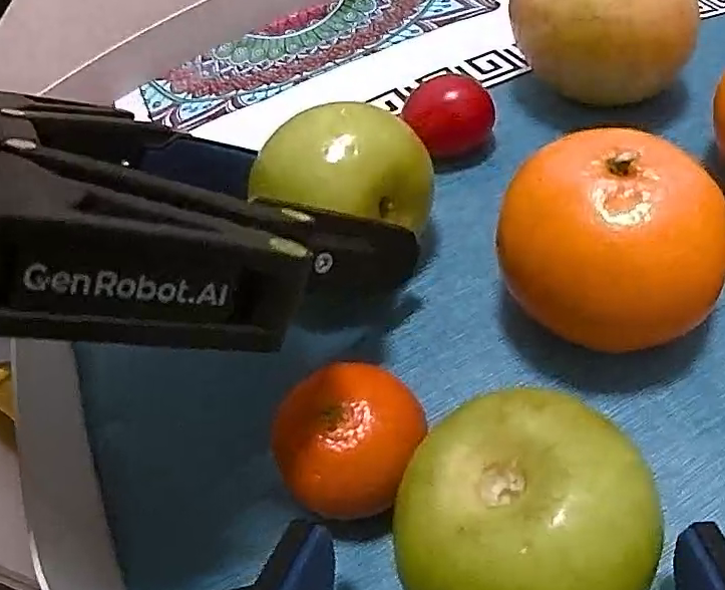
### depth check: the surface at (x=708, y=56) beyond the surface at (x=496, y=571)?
Yes.

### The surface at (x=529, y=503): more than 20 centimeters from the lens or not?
No.

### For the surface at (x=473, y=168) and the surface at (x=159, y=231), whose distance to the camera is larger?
The surface at (x=473, y=168).

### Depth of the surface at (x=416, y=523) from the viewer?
Maybe 10.0 centimeters.

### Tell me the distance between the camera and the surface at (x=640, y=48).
It's roughly 18.1 centimeters from the lens.

